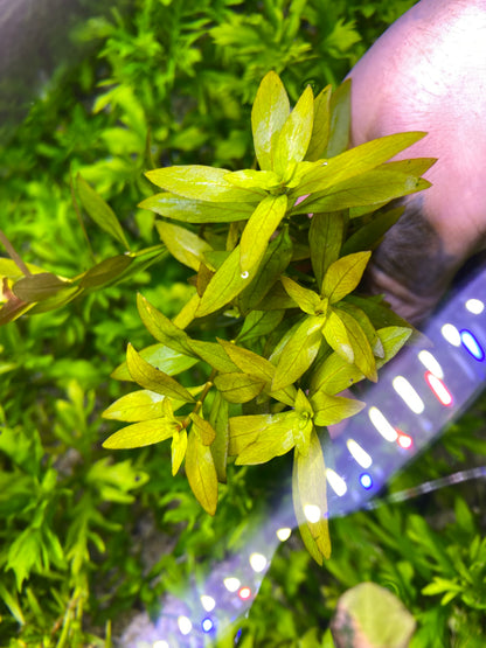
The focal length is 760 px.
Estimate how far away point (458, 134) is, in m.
0.279
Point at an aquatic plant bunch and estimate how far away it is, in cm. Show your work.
Position in the image: (269, 300)
Endpoints: (213, 514), (328, 86)
Size in pixels = √((328 − 213)² + (514 − 86)²) = 443 px
True size ≈ 13.9 cm
Depth = focal length × true size ÷ size in pixels = 760 × 13.9 ÷ 443 = 23.8 cm
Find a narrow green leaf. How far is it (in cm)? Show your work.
Position in the image: (363, 192)
Endpoints: (292, 209), (427, 180)
Size in pixels = √((427 − 292)² + (209 − 180)²) = 138 px
True size ≈ 4.0 cm
Depth = focal length × true size ÷ size in pixels = 760 × 4.0 ÷ 138 = 22.0 cm
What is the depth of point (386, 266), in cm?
29.8
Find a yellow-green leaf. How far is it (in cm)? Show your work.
Position in the image: (355, 162)
Endpoints: (297, 189), (422, 132)
Size in pixels = √((422 − 297)² + (189 − 132)²) = 137 px
True size ≈ 3.8 cm
Depth = focal length × true size ÷ size in pixels = 760 × 3.8 ÷ 137 = 21.1 cm
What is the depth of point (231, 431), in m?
0.243
